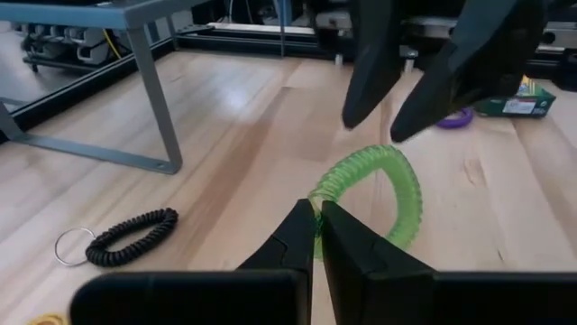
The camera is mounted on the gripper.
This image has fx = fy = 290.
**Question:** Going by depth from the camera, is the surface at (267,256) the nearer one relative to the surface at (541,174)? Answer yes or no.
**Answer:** yes

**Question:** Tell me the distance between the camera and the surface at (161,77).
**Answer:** approx. 448 millimeters

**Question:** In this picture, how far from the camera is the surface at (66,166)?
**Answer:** approx. 280 millimeters

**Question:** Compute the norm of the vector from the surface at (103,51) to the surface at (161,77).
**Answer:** approx. 2484 millimeters

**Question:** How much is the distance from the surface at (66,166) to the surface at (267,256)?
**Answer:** approx. 303 millimeters

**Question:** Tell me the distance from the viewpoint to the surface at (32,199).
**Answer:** approx. 247 millimeters

